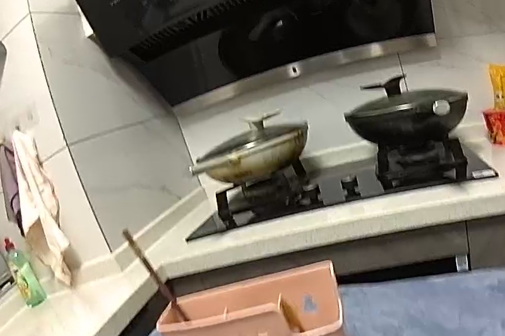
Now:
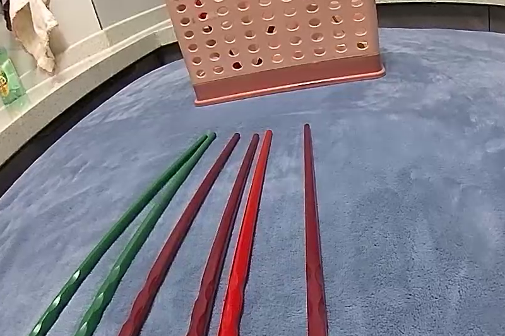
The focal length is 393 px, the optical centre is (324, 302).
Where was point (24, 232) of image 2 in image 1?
out of view
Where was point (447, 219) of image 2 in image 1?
out of view
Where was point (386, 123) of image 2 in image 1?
out of view
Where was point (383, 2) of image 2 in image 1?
[366, 234]
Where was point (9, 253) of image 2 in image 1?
out of view
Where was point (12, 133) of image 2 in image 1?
out of view
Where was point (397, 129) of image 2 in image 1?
out of view
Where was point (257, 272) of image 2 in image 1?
out of view
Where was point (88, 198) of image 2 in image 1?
out of view
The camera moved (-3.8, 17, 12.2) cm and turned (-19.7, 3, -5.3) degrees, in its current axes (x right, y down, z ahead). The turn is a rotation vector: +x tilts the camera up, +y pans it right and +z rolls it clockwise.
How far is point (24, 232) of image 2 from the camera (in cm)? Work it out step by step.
Same point in image 1: out of view, so can't triangulate
Depth by eye ~ 24.4 cm
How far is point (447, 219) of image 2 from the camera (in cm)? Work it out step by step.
Same point in image 1: out of view, so can't triangulate
Depth by eye ~ 17.2 cm
